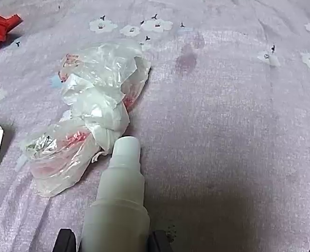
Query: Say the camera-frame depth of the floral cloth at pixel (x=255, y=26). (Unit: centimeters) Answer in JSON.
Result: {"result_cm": 23.5}
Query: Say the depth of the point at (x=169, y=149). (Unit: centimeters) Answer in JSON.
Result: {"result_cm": 16.4}
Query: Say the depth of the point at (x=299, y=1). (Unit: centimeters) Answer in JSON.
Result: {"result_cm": 26.9}
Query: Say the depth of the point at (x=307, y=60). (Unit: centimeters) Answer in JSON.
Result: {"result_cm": 20.6}
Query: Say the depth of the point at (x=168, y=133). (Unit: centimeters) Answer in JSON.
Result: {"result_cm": 17.0}
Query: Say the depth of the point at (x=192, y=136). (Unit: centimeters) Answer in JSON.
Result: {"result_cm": 16.8}
